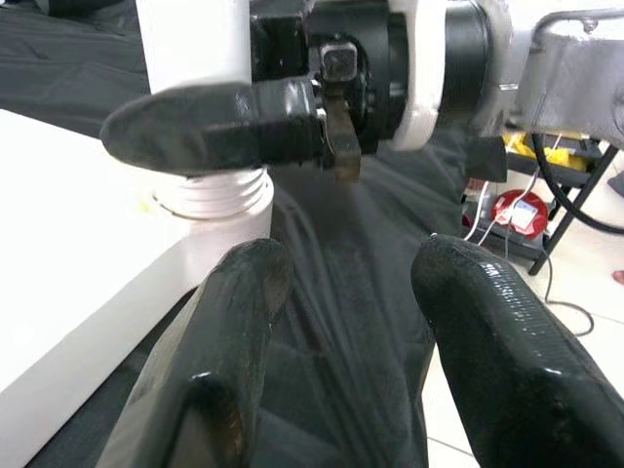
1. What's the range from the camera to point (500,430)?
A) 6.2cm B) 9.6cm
A) 6.2cm
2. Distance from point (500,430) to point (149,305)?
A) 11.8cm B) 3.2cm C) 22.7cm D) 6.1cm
A) 11.8cm
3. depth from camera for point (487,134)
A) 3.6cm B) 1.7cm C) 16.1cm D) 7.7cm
C) 16.1cm
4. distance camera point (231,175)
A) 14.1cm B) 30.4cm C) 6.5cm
A) 14.1cm
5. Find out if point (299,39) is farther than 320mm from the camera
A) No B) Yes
A) No
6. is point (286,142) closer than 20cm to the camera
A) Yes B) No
A) Yes
